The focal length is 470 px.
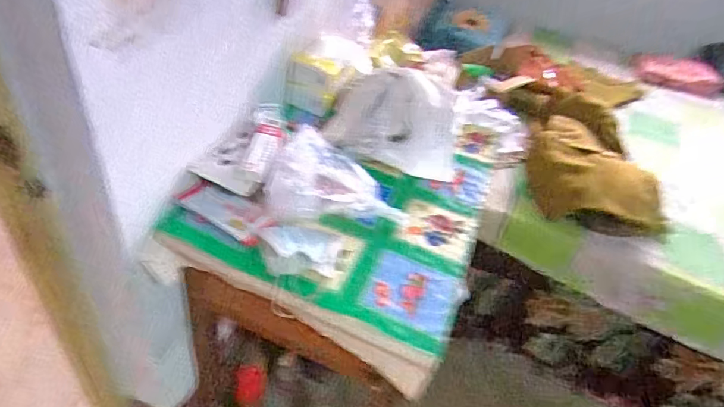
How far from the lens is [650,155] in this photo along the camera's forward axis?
160.7cm

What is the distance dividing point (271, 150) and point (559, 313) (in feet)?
3.066

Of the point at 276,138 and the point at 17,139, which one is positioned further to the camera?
the point at 276,138

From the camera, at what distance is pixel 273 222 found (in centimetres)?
75.0

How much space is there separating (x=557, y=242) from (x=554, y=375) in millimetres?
466

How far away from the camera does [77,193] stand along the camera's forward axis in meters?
0.605

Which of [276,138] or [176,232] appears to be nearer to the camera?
[176,232]

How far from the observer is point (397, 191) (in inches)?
34.43

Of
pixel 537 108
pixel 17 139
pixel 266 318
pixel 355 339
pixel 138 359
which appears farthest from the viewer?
pixel 537 108

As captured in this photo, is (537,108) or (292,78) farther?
(537,108)

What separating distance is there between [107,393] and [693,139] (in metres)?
1.865

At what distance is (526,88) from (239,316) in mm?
1097

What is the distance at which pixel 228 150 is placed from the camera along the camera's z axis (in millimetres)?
802

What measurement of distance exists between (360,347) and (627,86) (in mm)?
1559

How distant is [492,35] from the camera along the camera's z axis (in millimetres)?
1827

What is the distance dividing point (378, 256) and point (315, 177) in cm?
16.2

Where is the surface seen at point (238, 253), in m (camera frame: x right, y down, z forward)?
(-0.189, 0.076, 0.702)

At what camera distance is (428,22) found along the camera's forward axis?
74.38 inches

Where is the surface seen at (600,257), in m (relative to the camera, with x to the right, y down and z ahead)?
(0.586, 0.132, 1.199)

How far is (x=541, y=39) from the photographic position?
168.7 centimetres

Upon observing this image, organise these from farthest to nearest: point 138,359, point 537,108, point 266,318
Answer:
point 537,108, point 138,359, point 266,318

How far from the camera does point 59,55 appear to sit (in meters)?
0.482

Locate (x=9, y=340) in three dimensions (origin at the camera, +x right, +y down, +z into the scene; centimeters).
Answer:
(-102.0, 39.4, 130.0)
